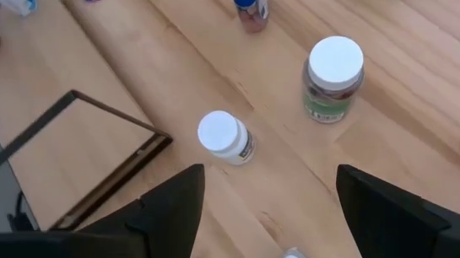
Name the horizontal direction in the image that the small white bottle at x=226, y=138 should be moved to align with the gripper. right
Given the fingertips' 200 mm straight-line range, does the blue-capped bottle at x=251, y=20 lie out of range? yes
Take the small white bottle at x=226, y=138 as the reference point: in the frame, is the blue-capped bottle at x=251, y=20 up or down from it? up
